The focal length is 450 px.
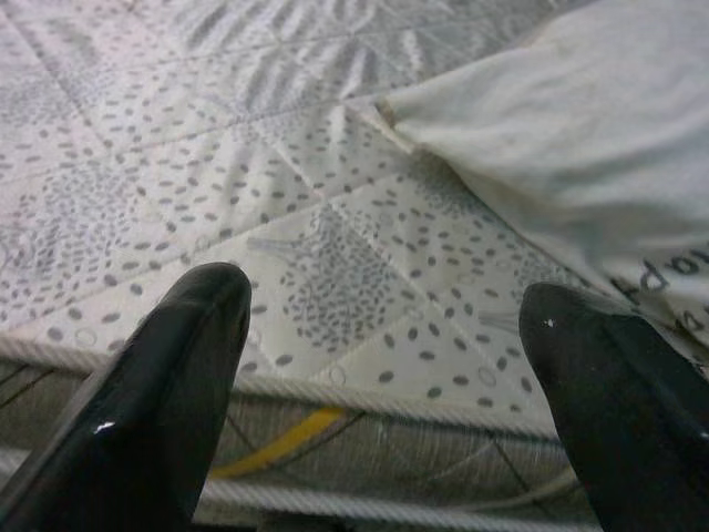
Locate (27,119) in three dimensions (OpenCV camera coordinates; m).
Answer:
(-0.232, -0.103, 0.312)

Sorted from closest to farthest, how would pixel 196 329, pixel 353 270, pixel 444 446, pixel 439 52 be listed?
pixel 196 329 < pixel 444 446 < pixel 353 270 < pixel 439 52

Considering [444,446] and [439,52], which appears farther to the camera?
[439,52]

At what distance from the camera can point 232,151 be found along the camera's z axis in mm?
331

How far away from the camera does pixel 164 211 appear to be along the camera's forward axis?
0.282 meters

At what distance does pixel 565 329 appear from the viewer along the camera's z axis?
83 millimetres

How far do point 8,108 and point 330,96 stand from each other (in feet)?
0.795

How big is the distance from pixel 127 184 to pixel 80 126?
0.234 feet

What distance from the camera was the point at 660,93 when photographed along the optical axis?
26.2 cm

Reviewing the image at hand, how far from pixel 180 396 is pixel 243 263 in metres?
0.209

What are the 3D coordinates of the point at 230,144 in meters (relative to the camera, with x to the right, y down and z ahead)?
(-0.097, -0.091, 0.336)

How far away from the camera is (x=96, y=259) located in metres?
0.250

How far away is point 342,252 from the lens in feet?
0.952

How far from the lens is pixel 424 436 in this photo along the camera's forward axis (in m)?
0.233

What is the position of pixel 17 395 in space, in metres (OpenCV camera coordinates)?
(-0.164, 0.061, 0.214)

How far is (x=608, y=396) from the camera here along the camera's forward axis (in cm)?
7.0

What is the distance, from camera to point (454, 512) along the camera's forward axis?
0.863 feet

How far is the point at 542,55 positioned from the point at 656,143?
9.7 centimetres

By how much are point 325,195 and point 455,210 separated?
99 mm

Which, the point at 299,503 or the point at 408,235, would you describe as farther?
the point at 408,235

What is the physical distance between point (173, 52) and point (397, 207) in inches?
10.11

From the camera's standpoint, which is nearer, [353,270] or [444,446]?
[444,446]

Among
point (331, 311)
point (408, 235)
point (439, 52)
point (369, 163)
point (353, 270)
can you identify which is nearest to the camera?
point (331, 311)
